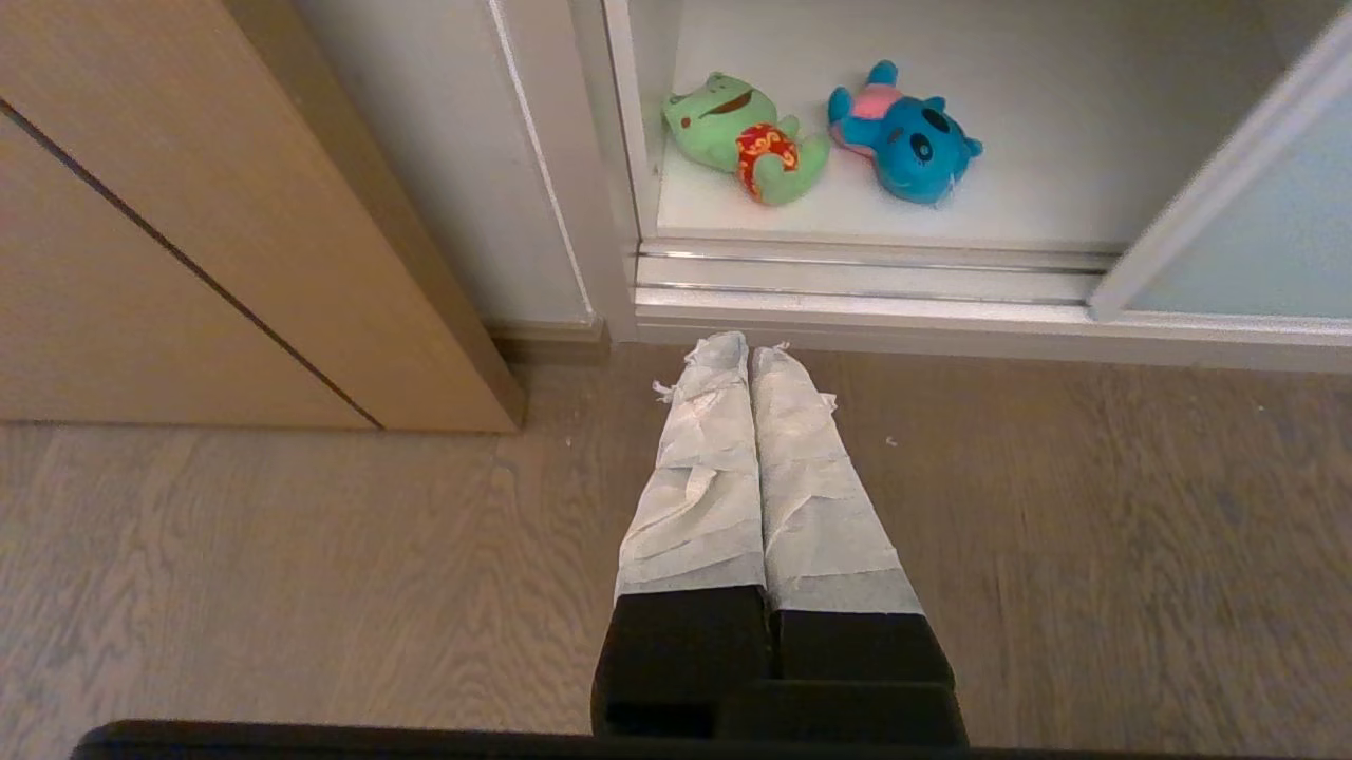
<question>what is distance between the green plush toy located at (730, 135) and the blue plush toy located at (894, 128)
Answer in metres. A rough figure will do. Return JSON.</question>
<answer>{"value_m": 0.17}</answer>
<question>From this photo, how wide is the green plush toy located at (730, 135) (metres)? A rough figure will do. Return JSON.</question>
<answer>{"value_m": 0.10}</answer>
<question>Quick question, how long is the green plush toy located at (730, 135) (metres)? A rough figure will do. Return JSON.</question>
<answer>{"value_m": 0.18}</answer>
